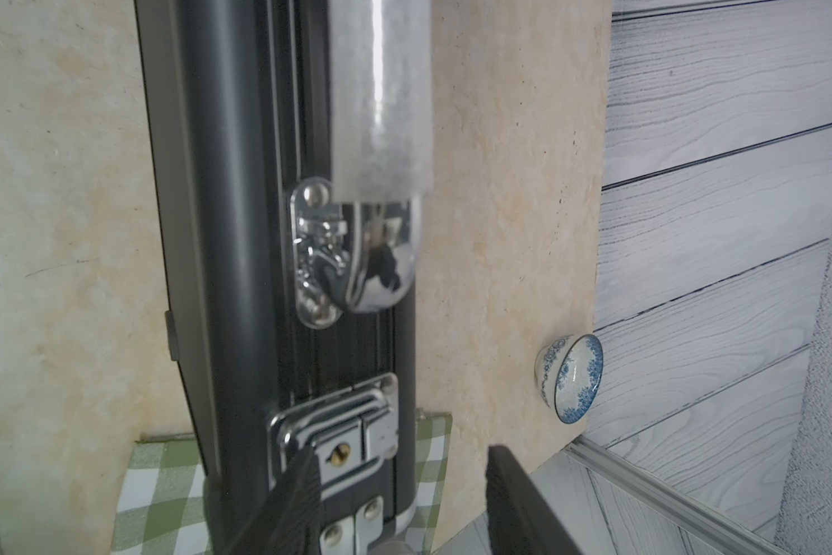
1. How should I move, left or right, to get my gripper in line with the chrome latch seen at (333, 434)?
Options: right | left
left
